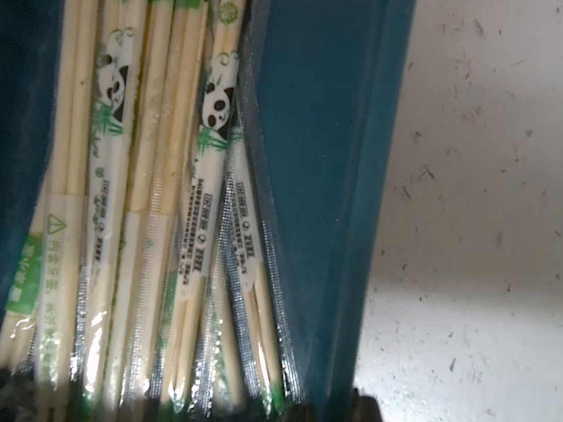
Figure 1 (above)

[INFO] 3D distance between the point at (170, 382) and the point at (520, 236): 0.157m.
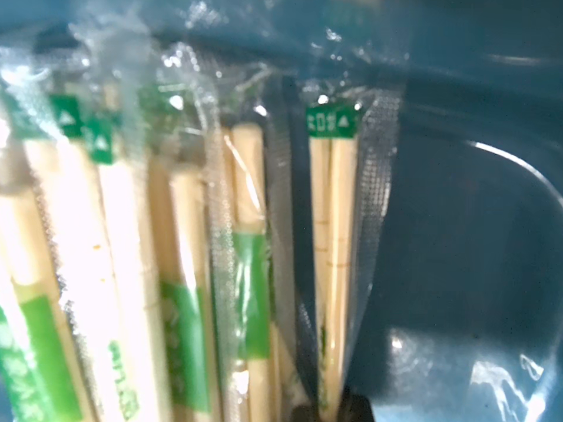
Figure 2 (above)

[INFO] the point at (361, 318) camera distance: 0.094m.
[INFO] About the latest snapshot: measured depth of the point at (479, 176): 0.082m.
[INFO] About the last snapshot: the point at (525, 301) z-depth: 0.089m.
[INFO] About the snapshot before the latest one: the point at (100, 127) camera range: 0.164m.
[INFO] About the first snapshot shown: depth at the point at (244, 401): 0.165m.
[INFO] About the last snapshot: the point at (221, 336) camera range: 0.099m.
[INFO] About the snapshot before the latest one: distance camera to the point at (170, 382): 0.165m.
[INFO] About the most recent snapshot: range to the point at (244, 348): 0.099m.
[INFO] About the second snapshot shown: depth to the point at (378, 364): 0.097m.
